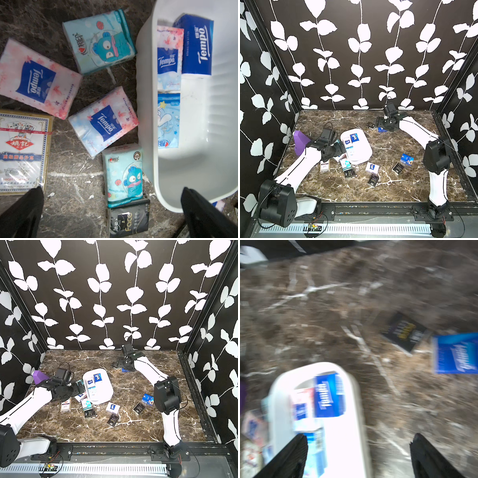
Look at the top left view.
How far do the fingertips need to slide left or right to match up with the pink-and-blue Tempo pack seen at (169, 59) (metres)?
right by 0.069 metres
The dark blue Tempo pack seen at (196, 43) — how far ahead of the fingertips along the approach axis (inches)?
5.6 inches
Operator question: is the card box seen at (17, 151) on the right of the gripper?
no
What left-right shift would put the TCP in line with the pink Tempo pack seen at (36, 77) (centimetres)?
left by 7.9 centimetres
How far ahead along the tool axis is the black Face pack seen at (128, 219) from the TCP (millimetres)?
51 millimetres
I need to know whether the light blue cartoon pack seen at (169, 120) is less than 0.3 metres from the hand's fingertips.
yes
